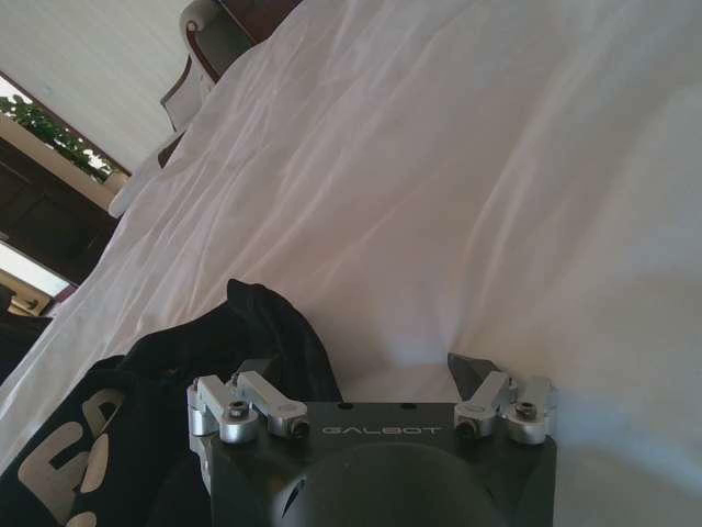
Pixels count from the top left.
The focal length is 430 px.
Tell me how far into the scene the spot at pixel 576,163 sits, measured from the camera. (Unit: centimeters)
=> 20.6 centimeters
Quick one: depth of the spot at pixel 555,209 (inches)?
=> 7.8 inches
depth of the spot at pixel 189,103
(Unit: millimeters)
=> 3415 millimeters
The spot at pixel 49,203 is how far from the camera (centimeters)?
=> 424.4 centimeters
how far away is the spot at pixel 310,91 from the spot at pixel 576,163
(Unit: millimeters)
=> 440 millimeters
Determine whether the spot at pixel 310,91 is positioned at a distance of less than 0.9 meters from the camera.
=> yes
